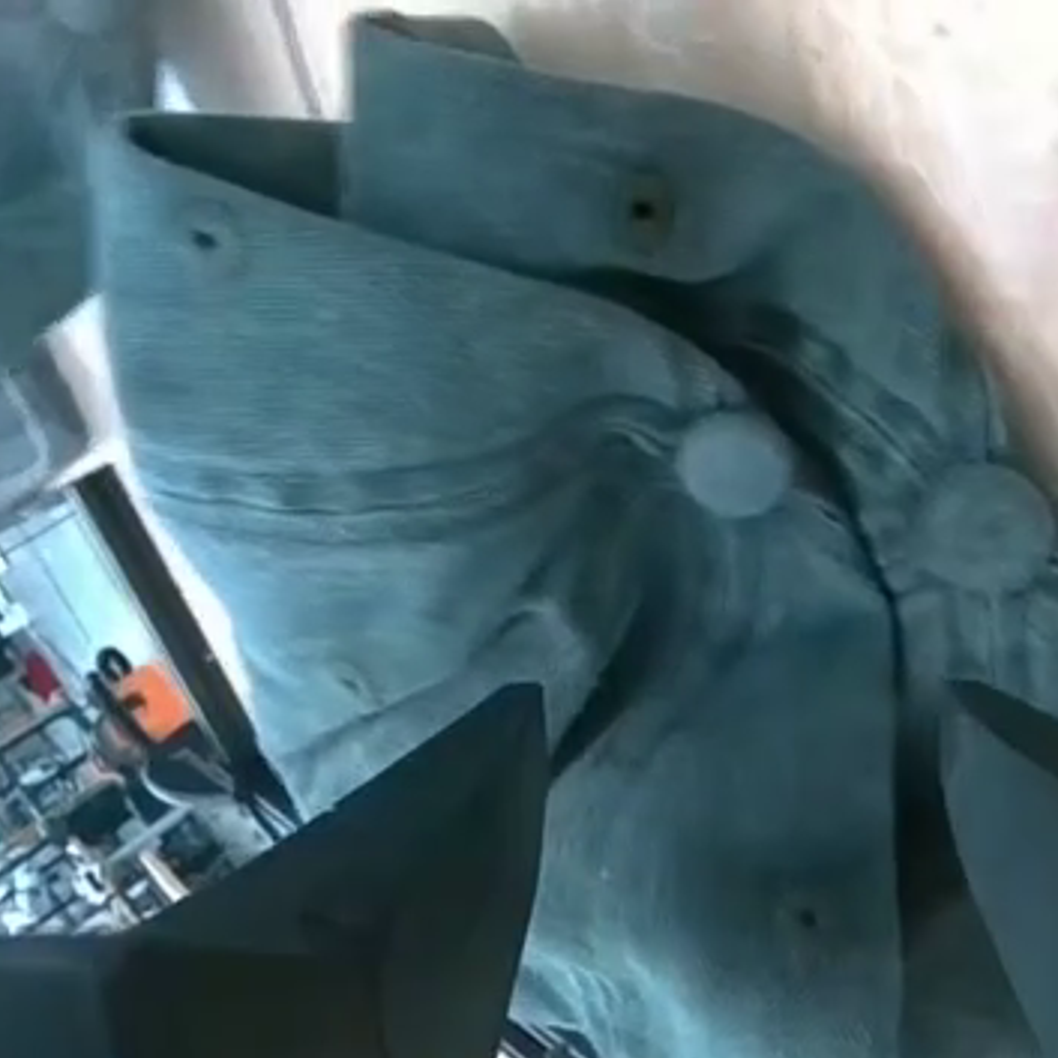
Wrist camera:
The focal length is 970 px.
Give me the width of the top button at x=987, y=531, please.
0.015m
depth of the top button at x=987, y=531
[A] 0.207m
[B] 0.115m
B
